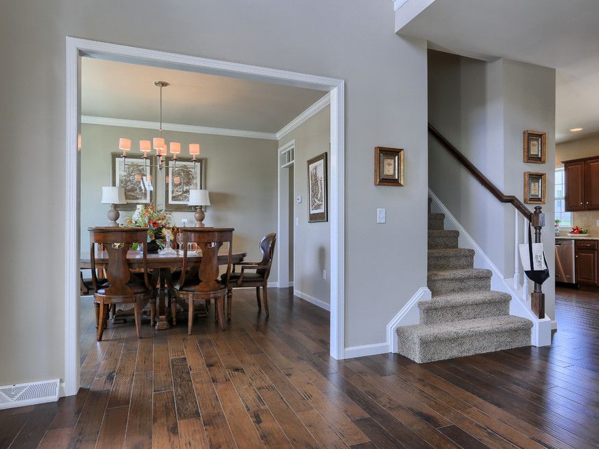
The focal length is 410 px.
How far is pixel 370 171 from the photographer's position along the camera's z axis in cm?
318

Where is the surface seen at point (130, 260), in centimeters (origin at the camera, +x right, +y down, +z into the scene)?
(-152, 32, 369)

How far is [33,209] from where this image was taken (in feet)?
7.89

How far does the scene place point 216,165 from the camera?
648 cm

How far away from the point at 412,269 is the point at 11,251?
2763 millimetres

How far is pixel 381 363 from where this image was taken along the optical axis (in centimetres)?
297

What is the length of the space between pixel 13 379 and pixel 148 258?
162 centimetres

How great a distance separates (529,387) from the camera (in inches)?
98.0

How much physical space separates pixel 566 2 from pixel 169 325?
428 cm

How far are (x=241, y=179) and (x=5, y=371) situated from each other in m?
4.61

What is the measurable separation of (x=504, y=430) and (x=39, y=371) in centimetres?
256

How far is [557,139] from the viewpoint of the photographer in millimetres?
7291

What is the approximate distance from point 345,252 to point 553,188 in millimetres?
2507

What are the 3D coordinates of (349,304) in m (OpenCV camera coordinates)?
(0.39, 0.62, 3.11)

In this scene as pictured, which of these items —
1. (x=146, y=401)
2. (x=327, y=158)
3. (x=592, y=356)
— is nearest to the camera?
(x=146, y=401)

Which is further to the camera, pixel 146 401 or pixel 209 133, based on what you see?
pixel 209 133

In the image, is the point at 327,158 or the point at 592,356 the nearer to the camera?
the point at 592,356

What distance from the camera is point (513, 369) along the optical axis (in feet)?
9.25

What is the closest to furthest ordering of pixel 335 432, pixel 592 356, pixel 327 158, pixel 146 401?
pixel 335 432 < pixel 146 401 < pixel 592 356 < pixel 327 158

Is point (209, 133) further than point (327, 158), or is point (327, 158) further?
point (209, 133)

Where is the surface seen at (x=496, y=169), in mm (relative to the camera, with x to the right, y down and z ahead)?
(1889, -525, 3830)

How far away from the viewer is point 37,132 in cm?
241

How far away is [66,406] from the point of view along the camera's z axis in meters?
2.31
